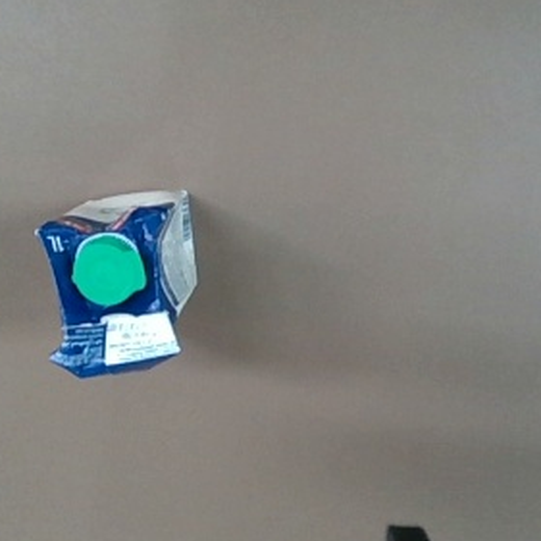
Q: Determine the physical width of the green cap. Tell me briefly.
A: The green cap is approximately 33 millimetres in width.
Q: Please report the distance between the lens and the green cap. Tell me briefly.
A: From the lens, the green cap is about 349 millimetres away.
